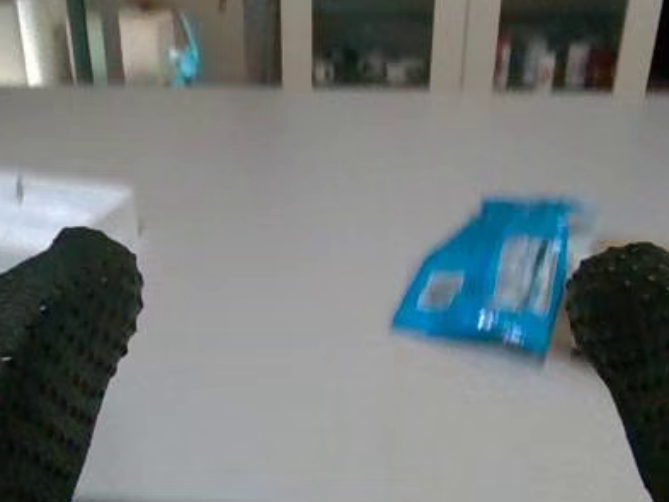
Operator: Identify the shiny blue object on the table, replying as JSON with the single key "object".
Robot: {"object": "packet"}
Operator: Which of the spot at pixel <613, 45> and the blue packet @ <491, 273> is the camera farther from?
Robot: The spot at pixel <613, 45>.
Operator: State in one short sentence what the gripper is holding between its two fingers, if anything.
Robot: The gripper isn't holding anything between its fingers.
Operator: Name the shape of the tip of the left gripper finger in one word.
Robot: Rounded
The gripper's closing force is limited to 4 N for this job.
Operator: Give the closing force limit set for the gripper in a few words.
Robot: 4 N
